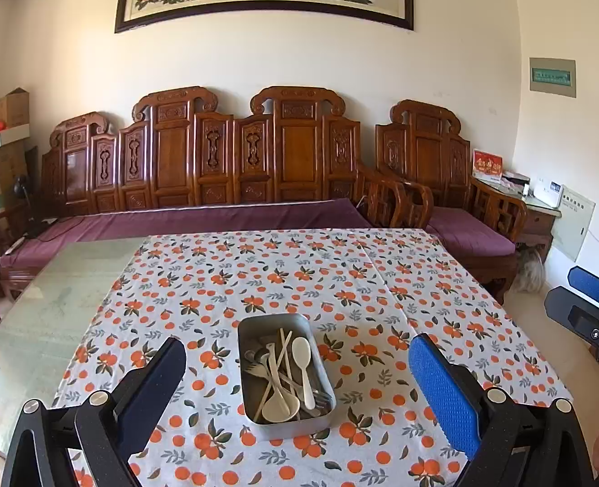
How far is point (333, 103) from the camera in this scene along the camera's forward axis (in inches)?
55.33

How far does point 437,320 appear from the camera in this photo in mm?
538

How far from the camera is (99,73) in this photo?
114.9cm

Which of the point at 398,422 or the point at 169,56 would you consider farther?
the point at 169,56

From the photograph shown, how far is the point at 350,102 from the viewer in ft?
4.76

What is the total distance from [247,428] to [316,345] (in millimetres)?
167

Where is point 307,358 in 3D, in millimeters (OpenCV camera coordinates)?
(13, 191, 436)

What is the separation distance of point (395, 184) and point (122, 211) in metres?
1.45

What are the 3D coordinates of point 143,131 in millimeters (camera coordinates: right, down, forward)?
(-890, -656, 1328)

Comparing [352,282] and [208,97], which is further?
[208,97]

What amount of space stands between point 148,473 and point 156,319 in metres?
0.33

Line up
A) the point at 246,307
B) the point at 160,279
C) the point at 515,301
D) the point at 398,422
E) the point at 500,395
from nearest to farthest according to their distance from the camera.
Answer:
the point at 500,395
the point at 398,422
the point at 246,307
the point at 160,279
the point at 515,301

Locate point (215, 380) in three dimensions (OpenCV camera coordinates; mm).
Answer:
(-137, 220, 397)

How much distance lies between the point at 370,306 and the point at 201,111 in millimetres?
1351

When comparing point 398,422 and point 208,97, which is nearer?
point 398,422

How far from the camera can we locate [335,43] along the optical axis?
4.251ft

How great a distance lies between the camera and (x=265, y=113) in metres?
1.41

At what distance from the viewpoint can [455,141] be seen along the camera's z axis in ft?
5.01

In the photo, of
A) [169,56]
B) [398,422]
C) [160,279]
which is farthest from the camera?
[169,56]

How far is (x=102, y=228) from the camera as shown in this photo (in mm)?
1169

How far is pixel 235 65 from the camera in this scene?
1297mm

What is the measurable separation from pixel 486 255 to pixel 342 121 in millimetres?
1030

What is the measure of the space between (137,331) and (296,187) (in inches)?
46.59
